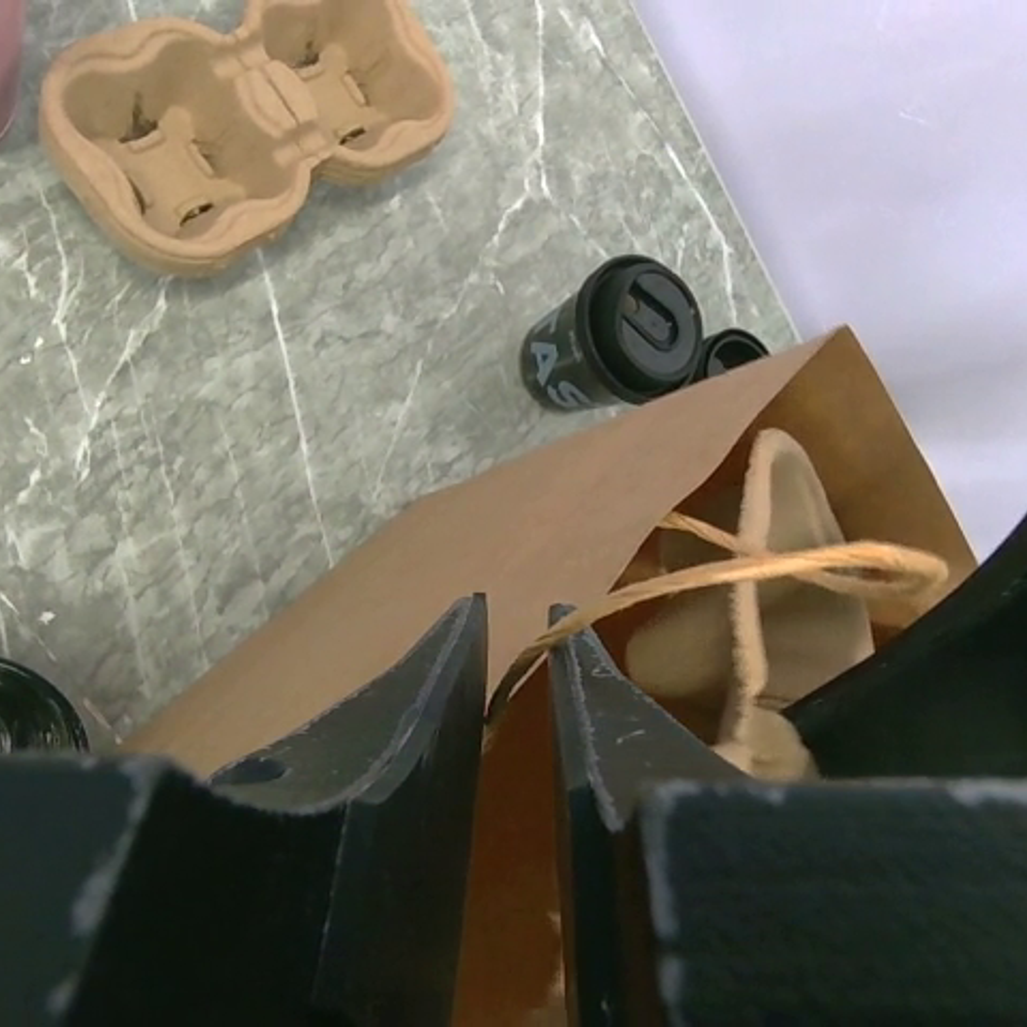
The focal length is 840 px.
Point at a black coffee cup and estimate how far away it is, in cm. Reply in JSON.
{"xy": [625, 341], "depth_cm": 46.9}
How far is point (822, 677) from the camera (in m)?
0.22
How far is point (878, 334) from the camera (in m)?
0.73
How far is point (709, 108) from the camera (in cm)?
70.1
